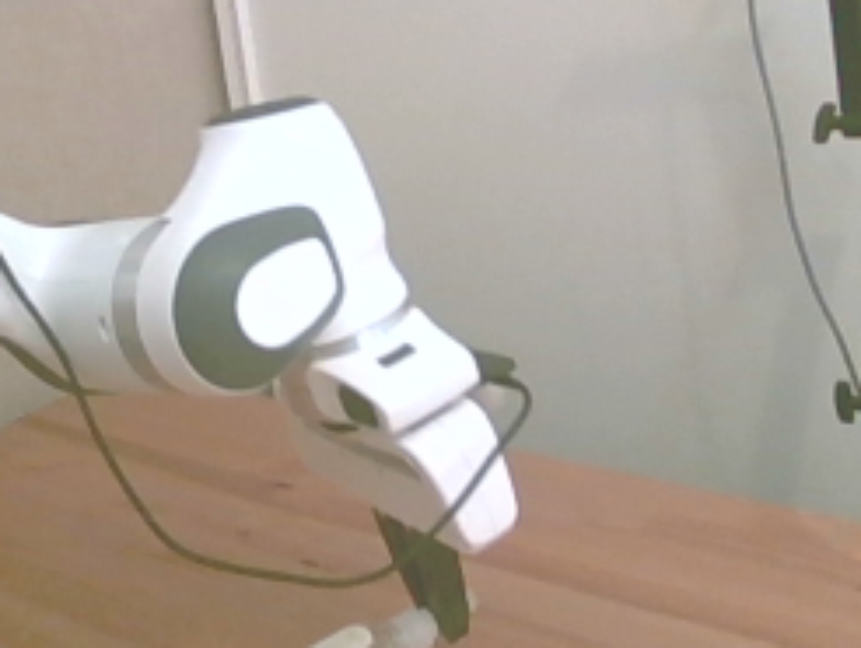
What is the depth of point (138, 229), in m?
0.718
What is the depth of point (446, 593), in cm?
82.8
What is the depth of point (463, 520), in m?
0.725
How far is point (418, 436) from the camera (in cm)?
72.5
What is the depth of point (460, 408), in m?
0.738
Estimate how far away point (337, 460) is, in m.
0.845
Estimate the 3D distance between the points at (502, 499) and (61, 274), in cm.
26.3
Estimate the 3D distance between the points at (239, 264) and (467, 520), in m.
0.188
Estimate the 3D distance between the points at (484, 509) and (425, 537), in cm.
8.8
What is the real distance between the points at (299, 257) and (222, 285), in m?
0.048
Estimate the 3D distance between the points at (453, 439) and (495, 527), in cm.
5.4
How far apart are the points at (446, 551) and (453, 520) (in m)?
0.102
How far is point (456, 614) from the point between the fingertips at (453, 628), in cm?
1.9
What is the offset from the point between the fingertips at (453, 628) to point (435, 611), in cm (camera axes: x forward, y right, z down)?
-1.7, -1.2, -1.6
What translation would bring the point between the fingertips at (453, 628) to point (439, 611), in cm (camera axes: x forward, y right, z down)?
-2.2, -1.0, -1.7
